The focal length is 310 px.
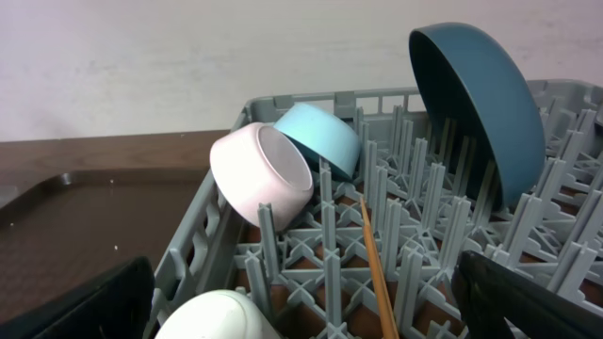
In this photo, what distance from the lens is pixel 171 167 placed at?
0.507 metres

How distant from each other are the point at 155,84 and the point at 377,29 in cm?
42.3

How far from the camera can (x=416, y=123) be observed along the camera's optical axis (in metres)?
0.474

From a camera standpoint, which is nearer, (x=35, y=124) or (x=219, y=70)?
(x=219, y=70)

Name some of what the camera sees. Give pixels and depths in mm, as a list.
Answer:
- chopstick (378,273): 265 mm

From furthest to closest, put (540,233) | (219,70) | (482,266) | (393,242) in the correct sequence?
(219,70) > (540,233) > (393,242) > (482,266)

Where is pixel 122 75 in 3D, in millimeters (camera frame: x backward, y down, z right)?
(-581, -176, -338)

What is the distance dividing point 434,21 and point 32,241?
66.9 centimetres

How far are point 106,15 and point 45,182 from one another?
300 mm

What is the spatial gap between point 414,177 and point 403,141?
9.5 centimetres

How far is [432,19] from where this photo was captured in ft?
1.692

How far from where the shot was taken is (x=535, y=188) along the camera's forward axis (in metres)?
0.297

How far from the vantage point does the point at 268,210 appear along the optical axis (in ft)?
0.844

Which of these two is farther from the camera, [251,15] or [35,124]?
[35,124]

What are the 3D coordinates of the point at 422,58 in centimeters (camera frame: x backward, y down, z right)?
(-35.1, -12.6, 14.3)

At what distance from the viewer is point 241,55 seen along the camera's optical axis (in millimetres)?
553

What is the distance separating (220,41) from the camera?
1.783 ft

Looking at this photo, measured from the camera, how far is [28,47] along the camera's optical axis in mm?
561
